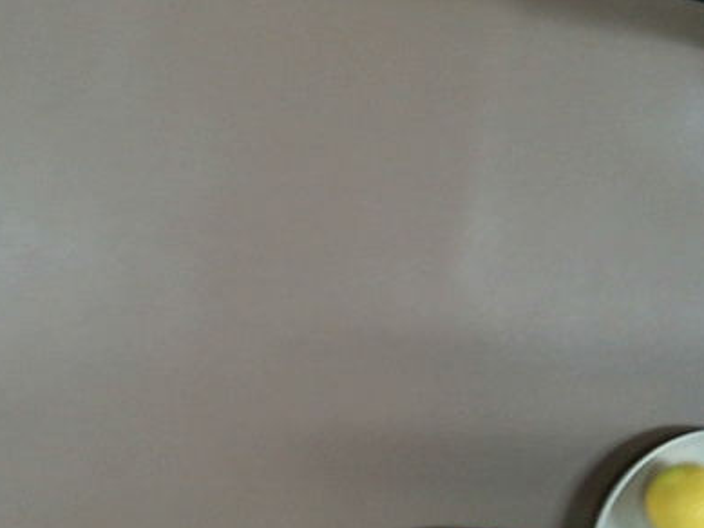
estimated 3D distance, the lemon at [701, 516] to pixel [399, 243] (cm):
28
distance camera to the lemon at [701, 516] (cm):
47
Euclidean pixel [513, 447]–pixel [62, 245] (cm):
36
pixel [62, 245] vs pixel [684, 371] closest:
pixel [62, 245]
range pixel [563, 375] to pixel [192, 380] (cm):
27
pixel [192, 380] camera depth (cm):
48
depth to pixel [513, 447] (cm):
52
